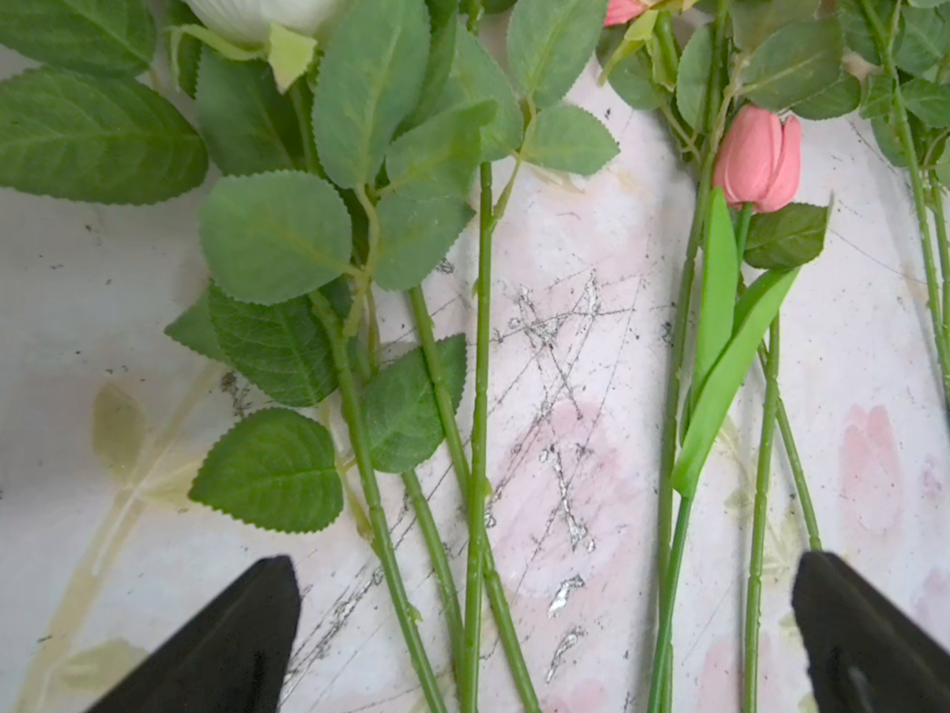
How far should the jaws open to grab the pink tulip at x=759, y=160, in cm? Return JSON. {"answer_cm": 3.6}
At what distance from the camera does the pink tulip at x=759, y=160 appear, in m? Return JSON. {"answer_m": 0.227}
